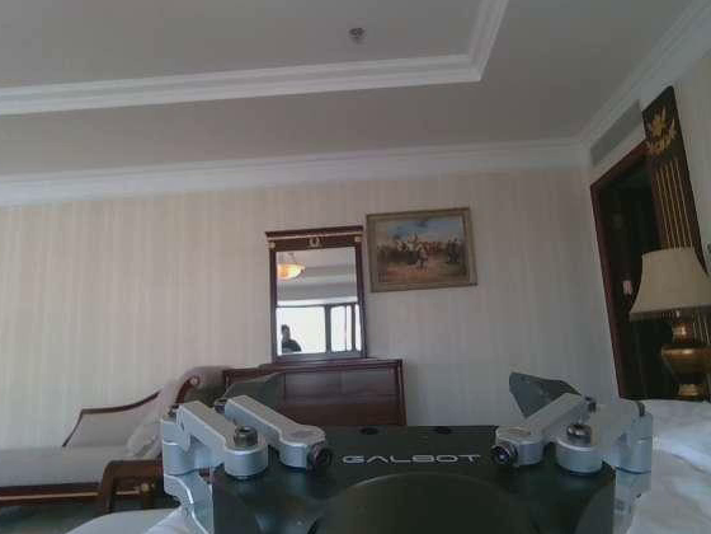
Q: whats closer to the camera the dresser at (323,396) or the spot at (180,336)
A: the dresser at (323,396)
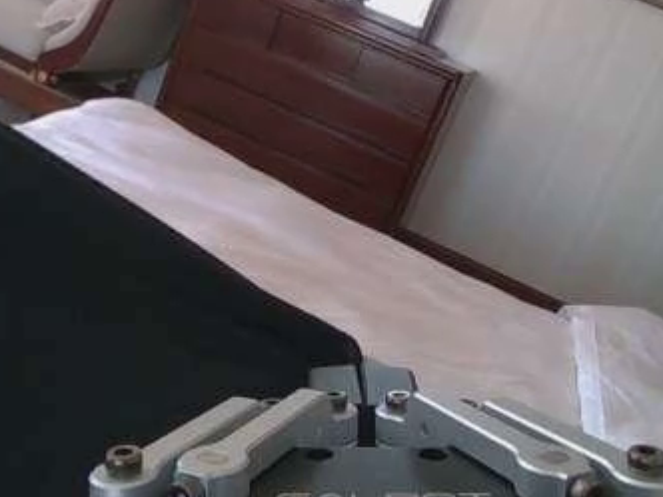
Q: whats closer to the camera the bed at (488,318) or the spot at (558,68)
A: the bed at (488,318)
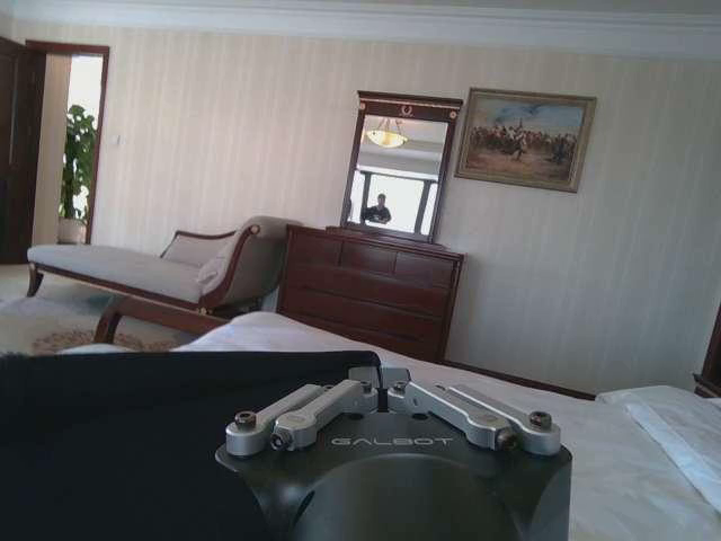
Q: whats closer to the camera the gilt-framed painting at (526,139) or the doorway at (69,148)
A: the gilt-framed painting
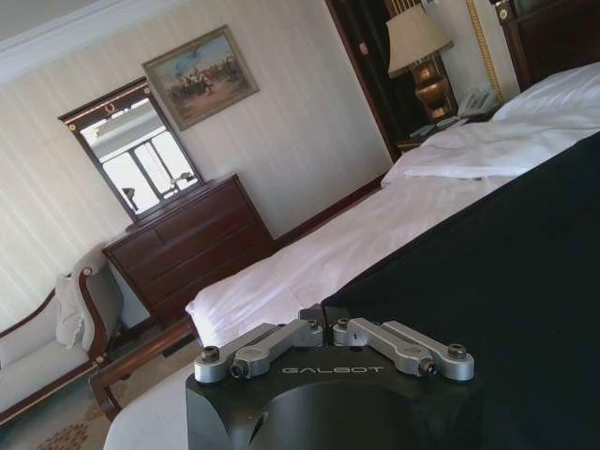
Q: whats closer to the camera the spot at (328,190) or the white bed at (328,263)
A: the white bed at (328,263)
